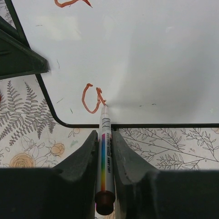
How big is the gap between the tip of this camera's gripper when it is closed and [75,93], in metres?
0.083

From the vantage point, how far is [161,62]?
0.177 m

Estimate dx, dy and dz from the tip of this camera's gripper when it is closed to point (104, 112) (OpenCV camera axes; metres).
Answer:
(-0.002, -0.017, 0.043)

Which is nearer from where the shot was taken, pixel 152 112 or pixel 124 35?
pixel 124 35

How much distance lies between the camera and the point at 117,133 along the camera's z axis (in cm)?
14.1

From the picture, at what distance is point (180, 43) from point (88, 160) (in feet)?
0.421

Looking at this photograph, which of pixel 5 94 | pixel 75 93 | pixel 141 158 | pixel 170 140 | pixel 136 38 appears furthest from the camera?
pixel 5 94

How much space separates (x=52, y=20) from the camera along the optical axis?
0.558ft

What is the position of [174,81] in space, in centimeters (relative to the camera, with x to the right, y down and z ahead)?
(6.2, -2.6, 18.7)

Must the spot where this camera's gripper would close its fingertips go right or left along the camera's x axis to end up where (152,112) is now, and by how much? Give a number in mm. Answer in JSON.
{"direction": "right", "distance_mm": 48}

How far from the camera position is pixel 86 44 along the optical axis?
17.9 centimetres

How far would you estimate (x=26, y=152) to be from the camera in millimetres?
270

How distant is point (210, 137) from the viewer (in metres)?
0.230

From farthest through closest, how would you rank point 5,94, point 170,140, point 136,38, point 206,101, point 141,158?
point 5,94, point 170,140, point 206,101, point 136,38, point 141,158

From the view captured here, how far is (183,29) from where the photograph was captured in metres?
0.158

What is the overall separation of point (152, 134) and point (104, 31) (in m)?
0.136

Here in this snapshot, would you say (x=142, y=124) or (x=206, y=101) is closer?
(x=206, y=101)

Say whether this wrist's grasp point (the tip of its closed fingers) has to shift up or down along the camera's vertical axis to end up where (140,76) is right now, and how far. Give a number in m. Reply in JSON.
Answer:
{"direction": "up", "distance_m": 0.052}

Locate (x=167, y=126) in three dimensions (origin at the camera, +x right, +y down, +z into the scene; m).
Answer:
(0.065, 0.020, 0.222)

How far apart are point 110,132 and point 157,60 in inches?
3.12

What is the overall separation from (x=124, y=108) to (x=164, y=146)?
0.071m

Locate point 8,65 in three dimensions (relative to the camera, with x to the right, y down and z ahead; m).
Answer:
(-0.098, -0.043, 0.189)

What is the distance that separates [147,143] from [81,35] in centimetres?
14.5

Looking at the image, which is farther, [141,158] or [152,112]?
[152,112]

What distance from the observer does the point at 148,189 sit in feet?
0.122

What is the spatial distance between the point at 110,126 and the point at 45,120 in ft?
0.485

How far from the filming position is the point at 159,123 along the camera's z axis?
0.724ft
